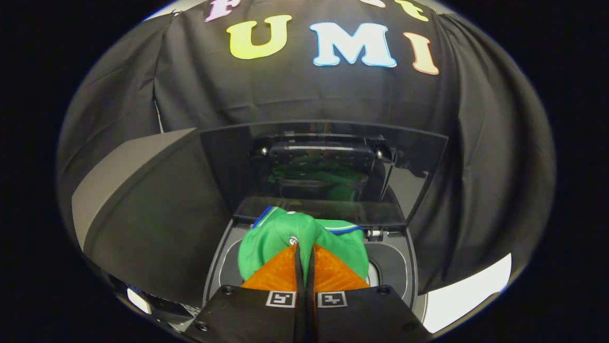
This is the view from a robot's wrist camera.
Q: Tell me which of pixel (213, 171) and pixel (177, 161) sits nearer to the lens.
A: Pixel (177, 161).
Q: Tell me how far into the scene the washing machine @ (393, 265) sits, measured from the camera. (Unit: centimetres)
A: 22.9 cm.
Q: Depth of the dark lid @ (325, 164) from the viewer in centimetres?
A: 22.1 cm.
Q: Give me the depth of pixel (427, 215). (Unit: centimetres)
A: 83.3 cm.
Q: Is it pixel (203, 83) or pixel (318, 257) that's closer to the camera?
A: Pixel (318, 257).
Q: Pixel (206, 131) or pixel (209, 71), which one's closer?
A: Pixel (206, 131).
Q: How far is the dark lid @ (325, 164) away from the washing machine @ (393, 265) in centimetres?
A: 23.6 cm.
